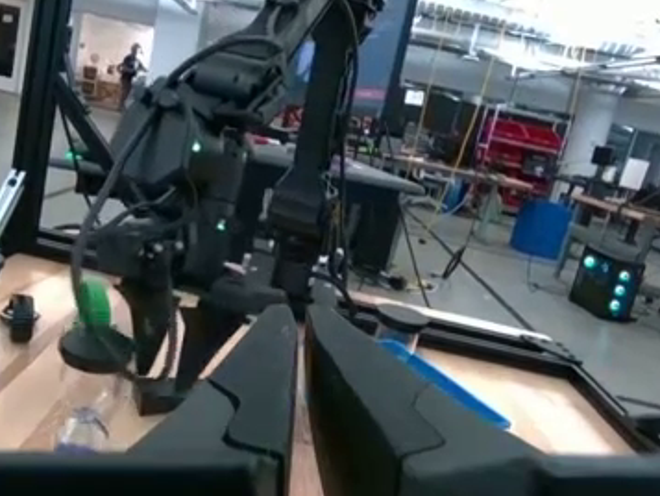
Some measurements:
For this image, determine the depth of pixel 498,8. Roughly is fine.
4.3 m.
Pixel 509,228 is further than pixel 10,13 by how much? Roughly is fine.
1.2 m.
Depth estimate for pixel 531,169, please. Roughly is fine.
4.7 m.
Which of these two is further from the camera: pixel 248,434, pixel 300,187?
Pixel 300,187.
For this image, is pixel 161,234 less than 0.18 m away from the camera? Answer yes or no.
No.
